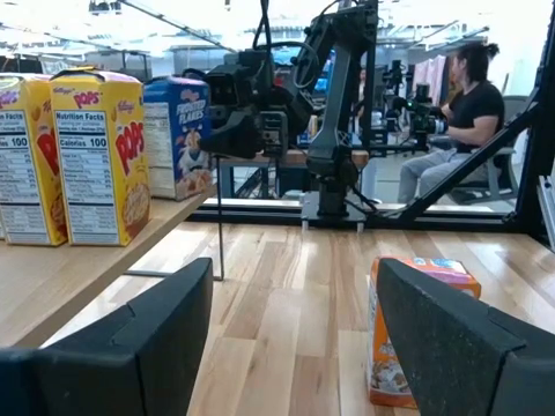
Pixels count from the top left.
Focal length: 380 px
How far is pixel (520, 39) beyond pixel (91, 193) as seen from the camera? In millimeters, please.
Something like 3954mm.
Say whether pixel (287, 342) sits closer to the lens than pixel (111, 190) does. Return a boolean.
False
Is it more than 20mm from the camera to pixel (64, 377)? Return a boolean.
True
Camera distance of pixel (95, 267)? In millimeters, please.
Roughly 248mm.
I'd like the distance from the camera to pixel (49, 50). In millimeters, please.
4688mm from the camera.
